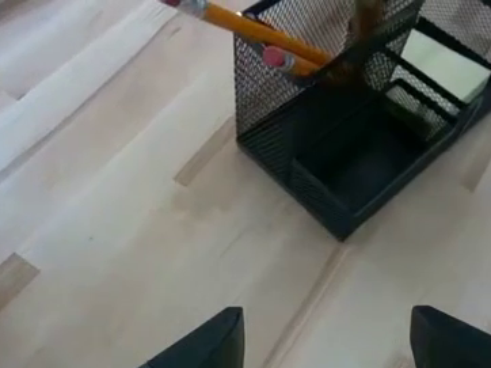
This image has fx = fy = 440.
Q1. Estimate how far the organizer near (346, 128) sits to the left or right of the gripper tips. In centimeters, please.
A1. Measured sideways from the fingers, the position of the organizer is 3.1 cm right.

Q2. Robot self-check: advance 40 cm in gripper direction; still short of the organizer?
A2. no

